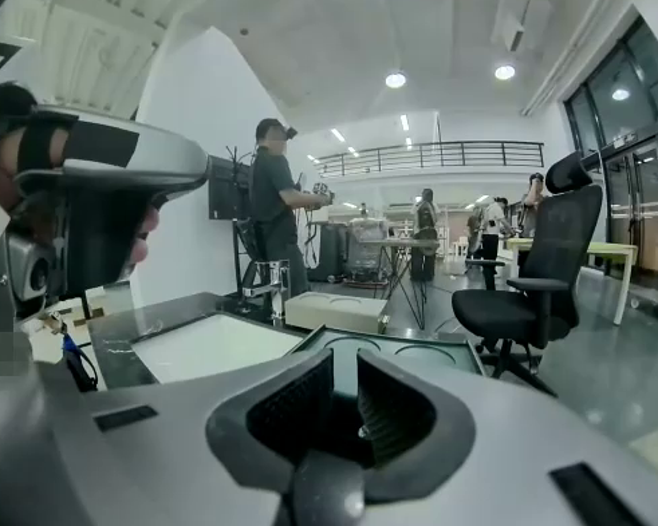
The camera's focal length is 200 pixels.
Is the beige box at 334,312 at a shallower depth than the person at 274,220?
yes
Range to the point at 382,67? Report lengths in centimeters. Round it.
366 centimeters
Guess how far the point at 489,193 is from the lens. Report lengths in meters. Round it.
4.07 meters
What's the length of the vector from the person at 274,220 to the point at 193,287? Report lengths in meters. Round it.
1.43 meters
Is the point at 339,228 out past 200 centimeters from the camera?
yes
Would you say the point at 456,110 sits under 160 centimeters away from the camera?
no
